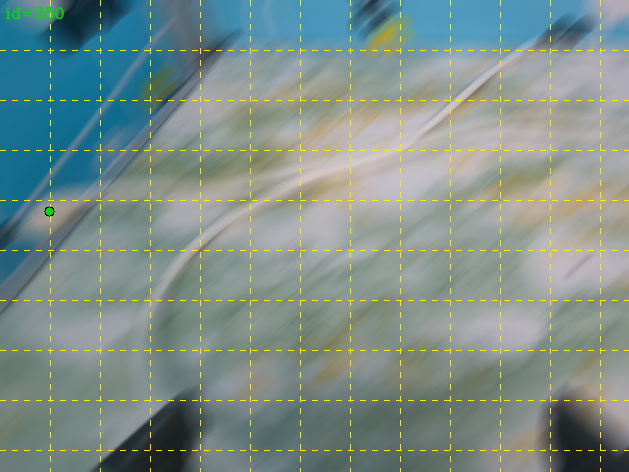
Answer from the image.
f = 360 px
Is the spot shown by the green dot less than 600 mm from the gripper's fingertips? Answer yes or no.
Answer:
yes
